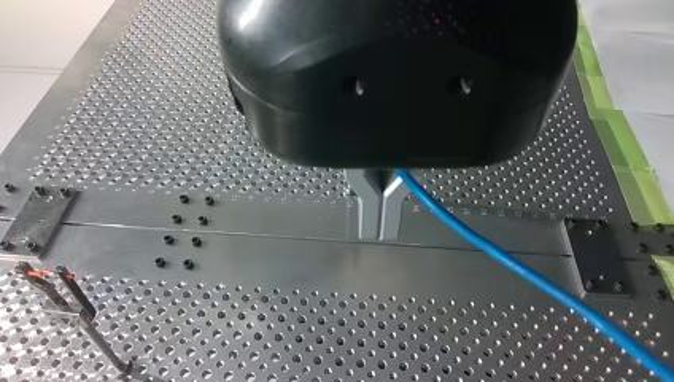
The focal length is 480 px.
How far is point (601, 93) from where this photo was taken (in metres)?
0.728

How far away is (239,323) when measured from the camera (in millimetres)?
476

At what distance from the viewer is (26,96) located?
5.806ft

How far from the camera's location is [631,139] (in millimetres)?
662

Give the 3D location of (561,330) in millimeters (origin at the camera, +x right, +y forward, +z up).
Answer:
(216, 477, -122)

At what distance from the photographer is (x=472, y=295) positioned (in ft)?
1.644

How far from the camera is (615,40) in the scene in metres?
0.828

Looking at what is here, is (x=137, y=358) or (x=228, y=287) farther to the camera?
(x=228, y=287)

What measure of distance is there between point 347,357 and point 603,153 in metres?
0.442

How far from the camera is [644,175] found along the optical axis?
0.617 m

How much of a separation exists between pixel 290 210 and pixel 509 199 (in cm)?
26.6

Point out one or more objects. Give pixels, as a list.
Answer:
- clip-topped post (54,287)
- cable (509,258)

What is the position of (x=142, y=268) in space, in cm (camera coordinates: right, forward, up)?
(-21.3, 51.6, -6.6)

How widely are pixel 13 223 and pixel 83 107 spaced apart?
21.3 cm

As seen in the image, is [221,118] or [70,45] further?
[70,45]

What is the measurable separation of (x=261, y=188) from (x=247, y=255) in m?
0.099

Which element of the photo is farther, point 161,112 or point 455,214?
point 161,112

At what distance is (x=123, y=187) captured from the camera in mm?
590
